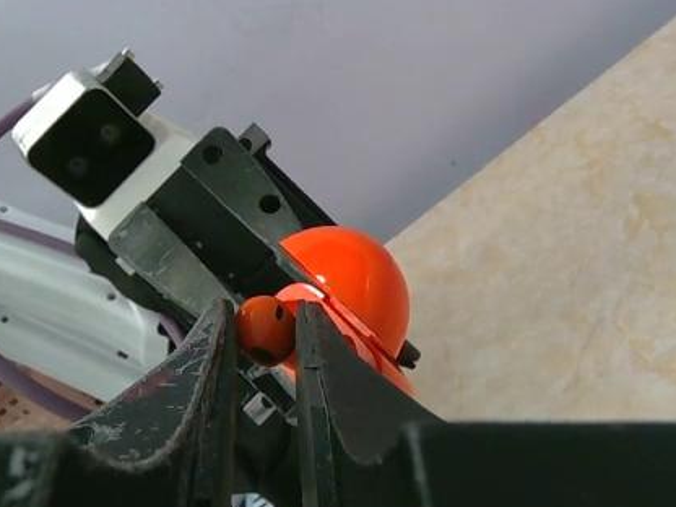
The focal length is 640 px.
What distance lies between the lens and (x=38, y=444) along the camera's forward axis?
0.107 feet

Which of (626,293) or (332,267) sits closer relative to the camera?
(332,267)

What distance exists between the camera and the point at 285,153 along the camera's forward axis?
73.0 cm

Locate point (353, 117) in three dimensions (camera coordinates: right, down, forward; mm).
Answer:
(17, -154, 720)

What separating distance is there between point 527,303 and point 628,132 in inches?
7.61

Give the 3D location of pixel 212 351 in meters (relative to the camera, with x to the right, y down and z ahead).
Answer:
(-0.021, 0.017, 0.107)

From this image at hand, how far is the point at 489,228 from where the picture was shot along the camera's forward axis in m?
0.637

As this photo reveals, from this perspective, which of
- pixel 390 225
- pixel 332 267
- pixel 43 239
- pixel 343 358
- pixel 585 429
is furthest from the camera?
pixel 390 225

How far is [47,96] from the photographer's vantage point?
23.6cm

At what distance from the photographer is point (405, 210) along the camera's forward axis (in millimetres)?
790

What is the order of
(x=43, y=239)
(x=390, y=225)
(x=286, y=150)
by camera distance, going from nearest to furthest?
(x=43, y=239) < (x=286, y=150) < (x=390, y=225)

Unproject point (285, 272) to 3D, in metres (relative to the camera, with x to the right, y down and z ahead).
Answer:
(-0.020, 0.007, 0.241)

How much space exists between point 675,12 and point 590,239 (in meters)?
0.343

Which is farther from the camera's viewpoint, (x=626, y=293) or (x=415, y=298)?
(x=415, y=298)

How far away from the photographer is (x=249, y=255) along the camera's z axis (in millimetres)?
243

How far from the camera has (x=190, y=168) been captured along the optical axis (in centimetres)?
23.4

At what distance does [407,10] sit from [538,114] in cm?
20.2

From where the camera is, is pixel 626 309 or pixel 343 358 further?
pixel 626 309

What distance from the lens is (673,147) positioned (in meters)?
0.544

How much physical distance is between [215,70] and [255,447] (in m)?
0.398

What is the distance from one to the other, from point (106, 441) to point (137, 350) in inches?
13.09

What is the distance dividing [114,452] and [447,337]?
1.736 ft

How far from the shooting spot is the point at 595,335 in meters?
0.476
